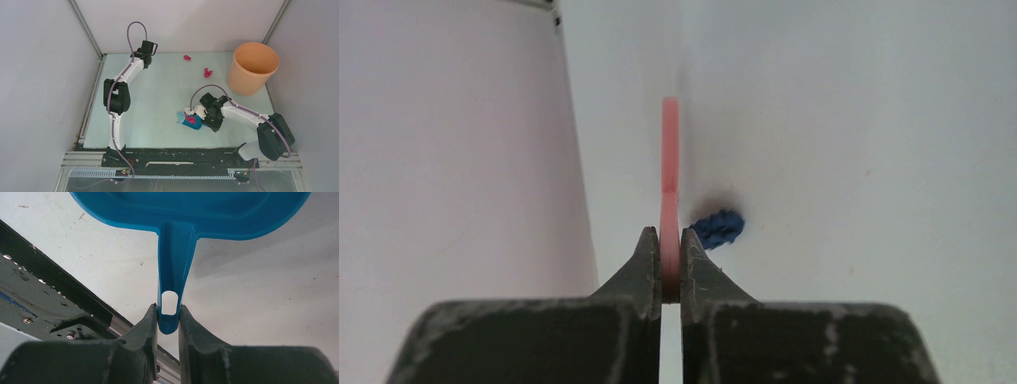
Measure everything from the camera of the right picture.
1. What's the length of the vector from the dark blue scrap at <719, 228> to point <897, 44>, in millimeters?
170 millimeters
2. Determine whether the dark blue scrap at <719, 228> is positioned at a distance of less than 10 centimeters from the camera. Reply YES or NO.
NO
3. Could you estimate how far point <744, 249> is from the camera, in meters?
0.284 meters
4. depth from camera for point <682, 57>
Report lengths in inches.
11.3 inches
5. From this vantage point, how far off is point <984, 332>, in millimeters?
192 millimeters
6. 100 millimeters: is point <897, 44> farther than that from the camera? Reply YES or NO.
YES
